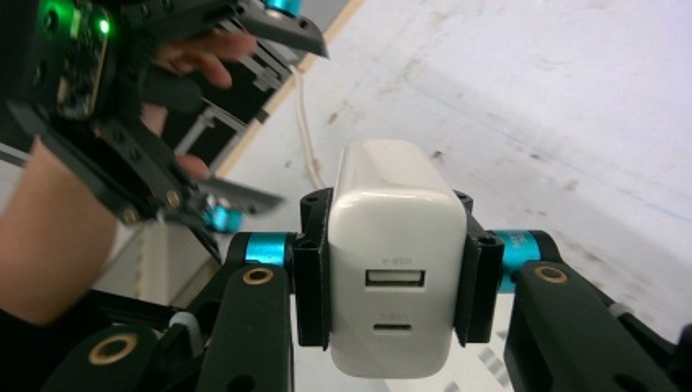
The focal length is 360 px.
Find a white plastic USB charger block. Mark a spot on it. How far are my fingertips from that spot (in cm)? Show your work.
Where the fingertips would meet: pixel (373, 216), depth ≈ 11.2 cm
White plastic USB charger block: pixel (397, 214), depth ≈ 7.7 cm
Forward = object depth - fingertip depth = 7.7 - 11.2 = -3.5 cm
Right of the fingertips ≈ 0.2 cm
Down from the fingertips ≈ -0.2 cm
Straight-line distance = √(forward² + right² + down²) = √((-3.5)² + 0.2² + (-0.2)²) = 3.5 cm
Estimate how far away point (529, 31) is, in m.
0.282
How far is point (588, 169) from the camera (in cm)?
20.8
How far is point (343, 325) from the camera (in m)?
0.087
